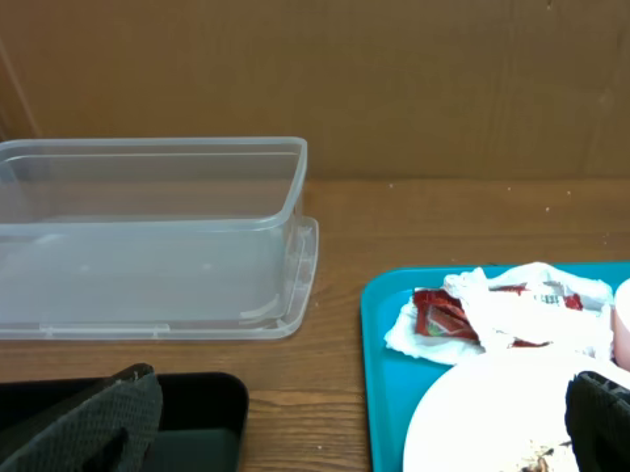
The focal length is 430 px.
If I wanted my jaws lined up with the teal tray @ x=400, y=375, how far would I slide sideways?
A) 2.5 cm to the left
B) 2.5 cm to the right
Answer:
B
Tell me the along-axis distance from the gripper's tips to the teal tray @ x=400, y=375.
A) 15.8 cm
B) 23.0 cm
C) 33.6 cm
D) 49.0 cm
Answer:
A
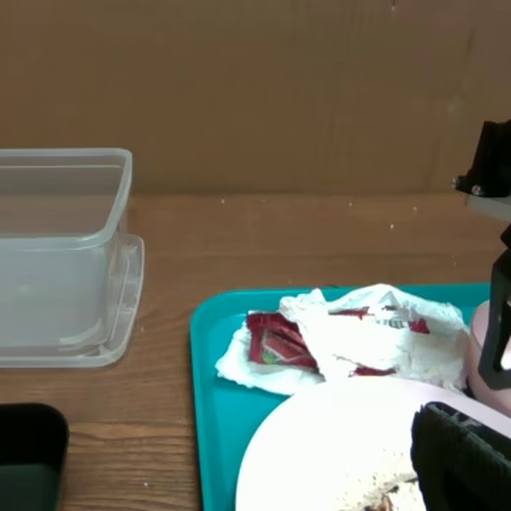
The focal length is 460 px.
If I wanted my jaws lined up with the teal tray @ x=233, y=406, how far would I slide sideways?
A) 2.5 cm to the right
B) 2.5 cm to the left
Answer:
A
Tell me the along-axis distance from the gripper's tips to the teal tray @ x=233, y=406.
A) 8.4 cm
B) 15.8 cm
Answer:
B
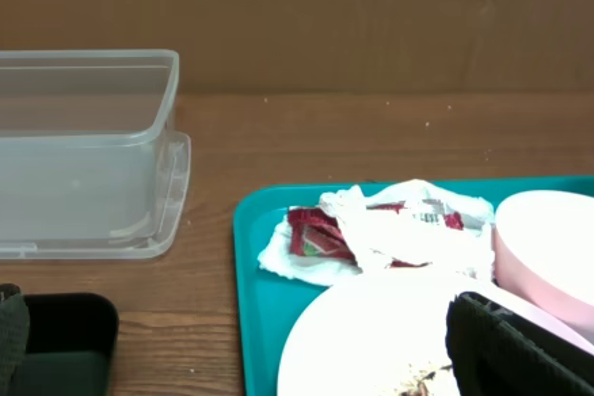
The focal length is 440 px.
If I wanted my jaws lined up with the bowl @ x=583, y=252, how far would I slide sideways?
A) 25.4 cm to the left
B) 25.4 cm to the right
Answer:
B
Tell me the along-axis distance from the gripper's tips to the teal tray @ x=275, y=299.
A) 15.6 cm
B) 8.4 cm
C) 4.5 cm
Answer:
A
